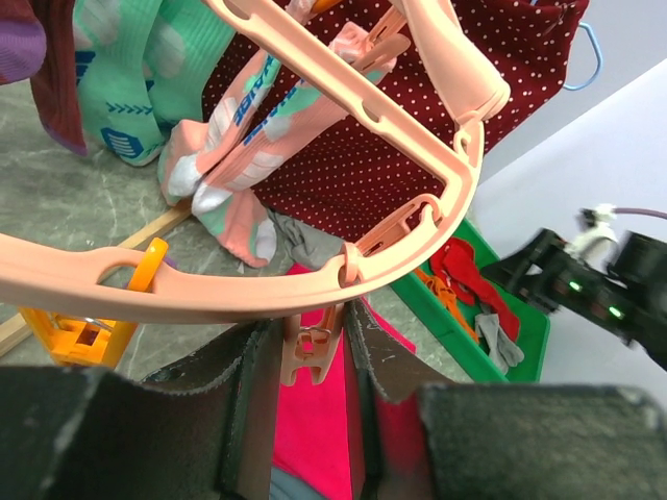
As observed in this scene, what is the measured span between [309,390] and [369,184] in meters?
0.253

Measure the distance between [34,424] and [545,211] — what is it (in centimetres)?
97.0

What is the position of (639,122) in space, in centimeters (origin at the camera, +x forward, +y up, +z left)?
(73.9, 23.9, -56.3)

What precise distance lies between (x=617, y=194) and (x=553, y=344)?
12.32 inches

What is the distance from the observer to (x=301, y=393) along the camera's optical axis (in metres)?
0.460

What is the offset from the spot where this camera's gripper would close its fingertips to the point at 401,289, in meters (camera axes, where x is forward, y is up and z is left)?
(0.527, -0.043, -0.121)

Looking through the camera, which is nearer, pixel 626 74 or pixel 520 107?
pixel 520 107

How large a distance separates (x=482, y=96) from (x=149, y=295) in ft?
0.620

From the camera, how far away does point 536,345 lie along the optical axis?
2.584ft

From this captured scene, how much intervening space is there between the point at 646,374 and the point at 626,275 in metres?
0.342

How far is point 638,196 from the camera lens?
0.727 metres

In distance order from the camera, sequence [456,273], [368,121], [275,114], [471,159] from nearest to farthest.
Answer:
[368,121]
[471,159]
[275,114]
[456,273]

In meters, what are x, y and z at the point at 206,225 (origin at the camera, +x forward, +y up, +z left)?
(0.429, 0.029, 0.132)

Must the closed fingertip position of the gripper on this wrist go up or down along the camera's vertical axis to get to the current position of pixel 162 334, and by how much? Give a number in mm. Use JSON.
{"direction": "down", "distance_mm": 73}

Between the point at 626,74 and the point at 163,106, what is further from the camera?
the point at 626,74

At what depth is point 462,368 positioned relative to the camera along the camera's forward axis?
27.51 inches

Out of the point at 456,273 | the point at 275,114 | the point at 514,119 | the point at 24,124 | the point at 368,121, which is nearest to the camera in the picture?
the point at 368,121

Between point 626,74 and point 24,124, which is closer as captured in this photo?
point 24,124

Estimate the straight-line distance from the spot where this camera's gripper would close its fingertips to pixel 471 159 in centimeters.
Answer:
11.2

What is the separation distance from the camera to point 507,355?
2.482 feet

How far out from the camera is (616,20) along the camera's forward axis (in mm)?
638

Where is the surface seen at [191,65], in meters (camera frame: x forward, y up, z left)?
(0.370, 0.172, 0.129)

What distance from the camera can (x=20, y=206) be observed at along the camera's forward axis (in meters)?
0.425

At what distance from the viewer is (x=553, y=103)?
787mm

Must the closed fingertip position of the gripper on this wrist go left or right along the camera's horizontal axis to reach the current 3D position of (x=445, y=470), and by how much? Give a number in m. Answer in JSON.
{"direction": "right", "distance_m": 0.018}

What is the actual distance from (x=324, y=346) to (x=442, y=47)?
14.7cm

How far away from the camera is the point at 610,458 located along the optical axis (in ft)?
0.101
